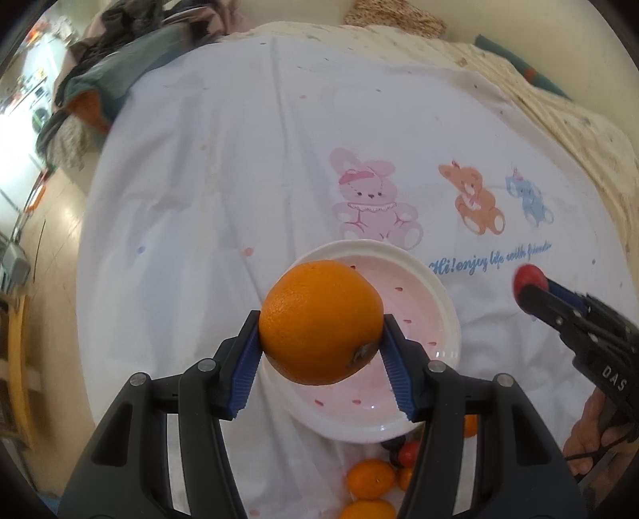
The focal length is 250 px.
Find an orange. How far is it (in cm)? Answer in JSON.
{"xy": [322, 314], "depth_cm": 9.0}
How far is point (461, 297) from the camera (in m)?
0.254
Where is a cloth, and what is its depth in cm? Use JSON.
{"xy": [240, 172], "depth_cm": 29.3}
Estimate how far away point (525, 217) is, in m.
0.314
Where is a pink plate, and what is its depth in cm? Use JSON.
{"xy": [356, 409], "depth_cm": 19.6}
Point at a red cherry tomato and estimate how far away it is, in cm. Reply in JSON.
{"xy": [407, 456], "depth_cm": 15.3}
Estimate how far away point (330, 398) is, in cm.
20.0
